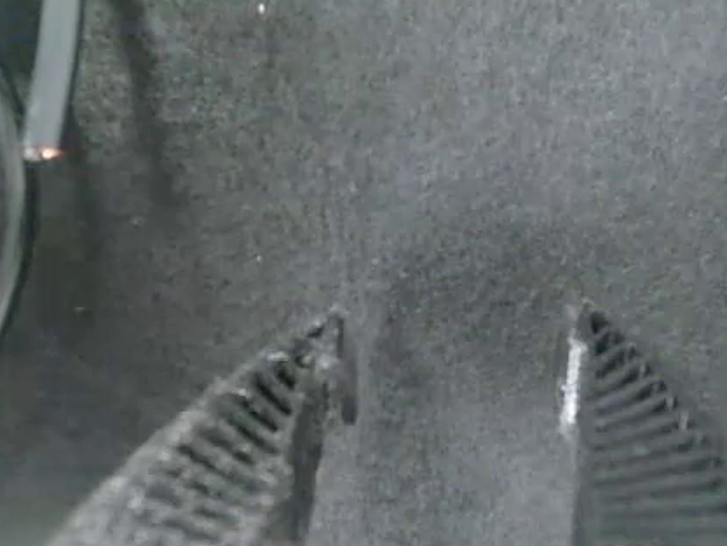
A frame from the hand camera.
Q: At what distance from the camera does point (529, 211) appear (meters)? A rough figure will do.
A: 0.13
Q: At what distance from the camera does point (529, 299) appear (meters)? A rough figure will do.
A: 0.13
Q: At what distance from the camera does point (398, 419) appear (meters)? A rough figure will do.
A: 0.14
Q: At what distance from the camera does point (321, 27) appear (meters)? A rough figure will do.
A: 0.12
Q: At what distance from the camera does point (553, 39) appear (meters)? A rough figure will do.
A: 0.12
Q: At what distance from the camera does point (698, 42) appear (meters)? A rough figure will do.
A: 0.12
